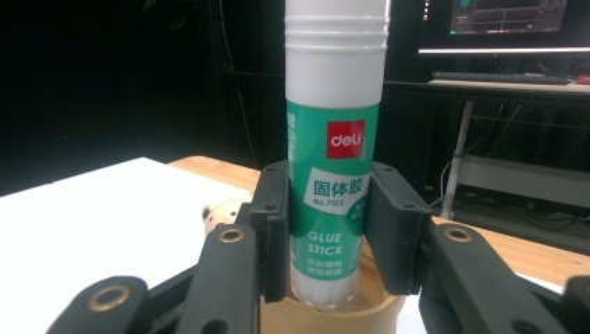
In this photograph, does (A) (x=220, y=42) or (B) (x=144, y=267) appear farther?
(A) (x=220, y=42)

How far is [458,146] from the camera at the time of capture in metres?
1.381

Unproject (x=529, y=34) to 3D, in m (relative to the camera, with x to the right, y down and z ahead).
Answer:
(0.909, -0.518, 1.168)

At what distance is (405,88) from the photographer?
940mm

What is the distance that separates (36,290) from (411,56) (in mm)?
1779

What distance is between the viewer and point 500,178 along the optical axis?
4.506 feet

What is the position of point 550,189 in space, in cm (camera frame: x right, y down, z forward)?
(108.5, 9.8, 127.8)

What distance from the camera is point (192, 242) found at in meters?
0.266

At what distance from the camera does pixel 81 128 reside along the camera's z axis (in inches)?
38.89

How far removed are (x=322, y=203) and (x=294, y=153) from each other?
1.6cm

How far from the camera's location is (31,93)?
2.851 ft

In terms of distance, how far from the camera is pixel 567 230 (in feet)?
4.855

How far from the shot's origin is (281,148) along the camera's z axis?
139.5 centimetres

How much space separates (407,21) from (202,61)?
1.086 m

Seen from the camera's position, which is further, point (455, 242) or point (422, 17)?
point (422, 17)

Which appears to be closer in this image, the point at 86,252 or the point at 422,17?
the point at 86,252

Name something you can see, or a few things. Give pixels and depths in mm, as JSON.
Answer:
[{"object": "tan cup", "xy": [334, 315], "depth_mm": 98}, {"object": "green-and-white glue stick", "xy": [334, 139], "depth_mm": 78}]

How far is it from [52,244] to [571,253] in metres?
0.472
